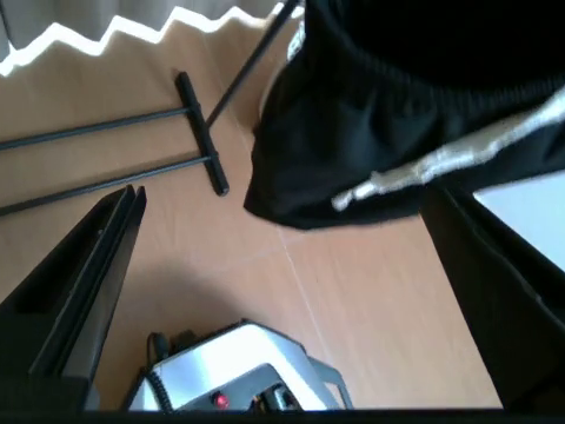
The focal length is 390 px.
* **depth reading for the spot at pixel (369, 385):** 121 cm.
* **point-to-point distance the spot at pixel (187, 84)–the spot at pixel (404, 229):** 91 cm.
* **range delta the spot at pixel (404, 229) minus the spot at pixel (78, 93):** 43 cm.
* **camera-nearest of the spot at pixel (438, 397) and the spot at pixel (82, 54):** The spot at pixel (82, 54).
* **camera-nearest of the spot at pixel (13, 133) and the spot at pixel (187, 84):** The spot at pixel (13, 133).
* **the spot at pixel (13, 133) ↔ the spot at pixel (438, 397) distance:** 152 cm.
